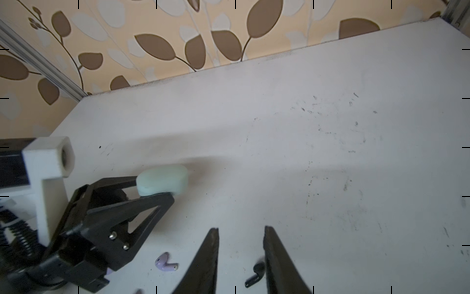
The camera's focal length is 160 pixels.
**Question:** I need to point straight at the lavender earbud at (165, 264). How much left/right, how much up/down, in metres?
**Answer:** left: 0.105, then down: 0.161

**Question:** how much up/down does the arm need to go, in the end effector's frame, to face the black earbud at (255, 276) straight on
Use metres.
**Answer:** down: 0.137

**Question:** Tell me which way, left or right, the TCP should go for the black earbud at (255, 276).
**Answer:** right

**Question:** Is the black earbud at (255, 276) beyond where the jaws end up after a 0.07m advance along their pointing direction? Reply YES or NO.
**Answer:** NO

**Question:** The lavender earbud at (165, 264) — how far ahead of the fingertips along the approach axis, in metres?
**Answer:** 0.074

